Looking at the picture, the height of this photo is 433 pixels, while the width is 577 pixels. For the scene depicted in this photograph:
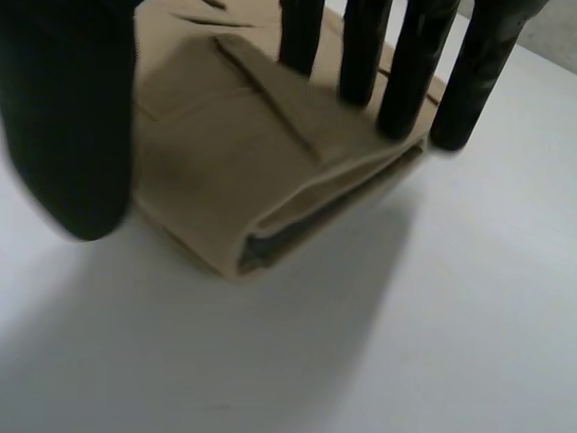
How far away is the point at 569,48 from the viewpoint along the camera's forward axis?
0.586 metres

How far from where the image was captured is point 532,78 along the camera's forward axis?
1.751 ft

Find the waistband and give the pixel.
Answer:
(309, 190)

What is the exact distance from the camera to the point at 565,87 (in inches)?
21.64

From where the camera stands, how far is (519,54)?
570mm

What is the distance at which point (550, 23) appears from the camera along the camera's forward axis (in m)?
0.580

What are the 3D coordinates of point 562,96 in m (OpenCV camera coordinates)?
(0.358, -0.157, 0.529)

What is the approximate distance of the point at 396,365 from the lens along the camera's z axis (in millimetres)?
276

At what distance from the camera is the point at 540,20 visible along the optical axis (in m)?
0.582

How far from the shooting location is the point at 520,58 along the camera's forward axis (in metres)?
0.561
